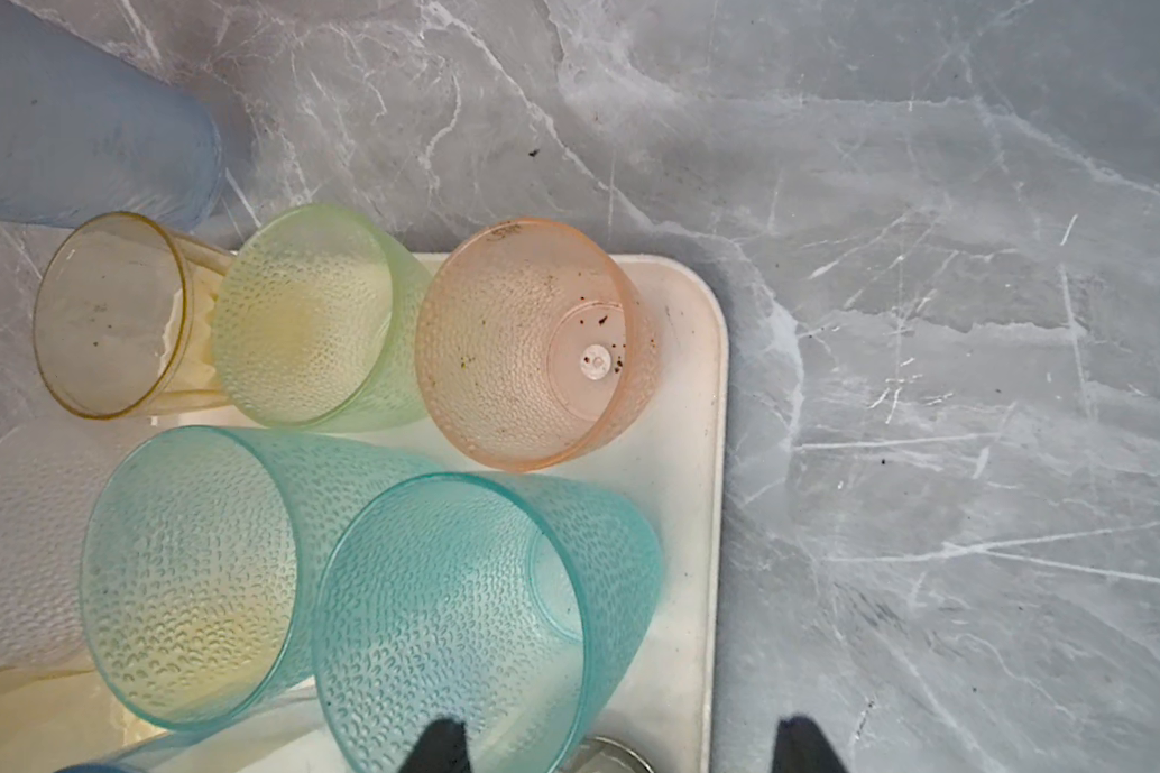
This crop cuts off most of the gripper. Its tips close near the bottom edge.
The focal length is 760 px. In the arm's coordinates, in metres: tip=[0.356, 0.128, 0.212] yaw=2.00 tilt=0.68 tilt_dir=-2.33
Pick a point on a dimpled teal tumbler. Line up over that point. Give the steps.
Dimpled teal tumbler: pixel (221, 513)
Going straight down, the gripper lands at: (780, 554)
Error right in the picture ≈ -0.143 m
Error up in the picture ≈ 0.021 m
Picture right, in the arm's axes = (cos(yaw), sin(yaw)) = (cos(2.00), sin(2.00)) = (-0.416, 0.909)
Picture up, in the arm's axes = (-sin(yaw), cos(yaw)) = (-0.909, -0.416)
Move = error right × picture right + error up × picture up = -0.143 × (-0.416, 0.909) + 0.021 × (-0.909, -0.416) = (0.040, -0.139) m
Target = tip + move = (0.356, 0.128) + (0.040, -0.139) = (0.396, -0.011) m
Distance to move = √(0.040² + (-0.139)²) = 0.145 m
Lined up already (within 0.02 m)? 0.145 ≥ 0.02, so no
